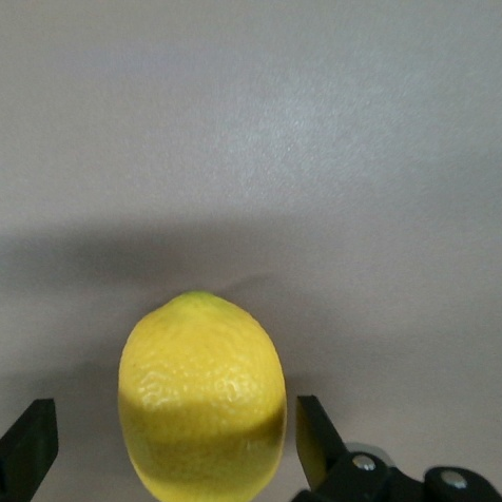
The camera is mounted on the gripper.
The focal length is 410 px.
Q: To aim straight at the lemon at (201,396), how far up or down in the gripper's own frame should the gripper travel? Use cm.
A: Up 1.7 centimeters
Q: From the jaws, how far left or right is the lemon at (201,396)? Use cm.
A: Right 1.0 centimeters
